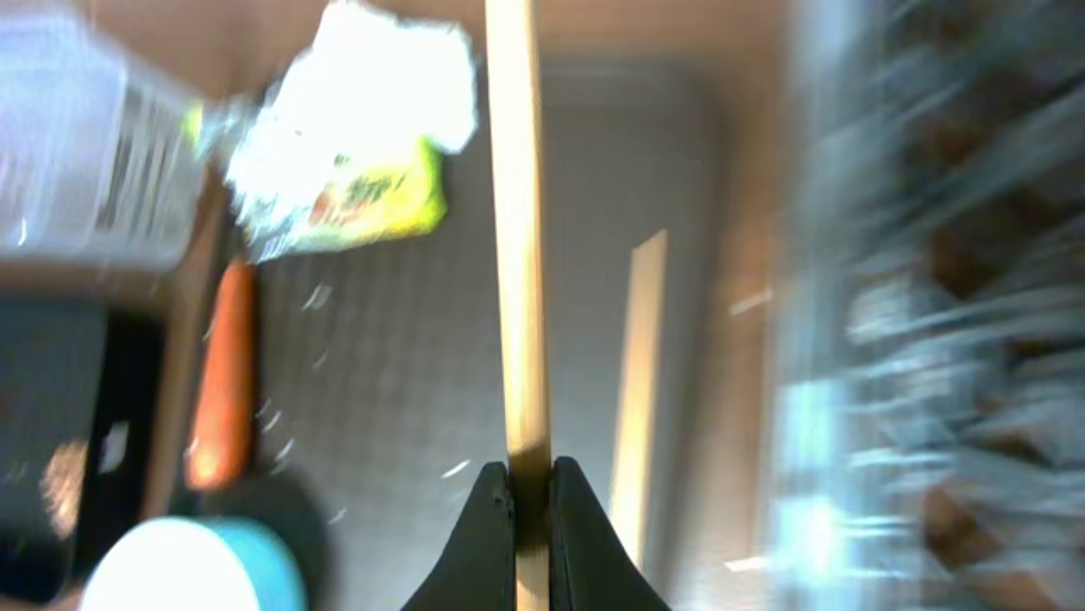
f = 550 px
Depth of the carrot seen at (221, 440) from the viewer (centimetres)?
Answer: About 31.2 centimetres from the camera.
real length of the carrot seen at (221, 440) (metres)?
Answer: 0.129 metres or so.
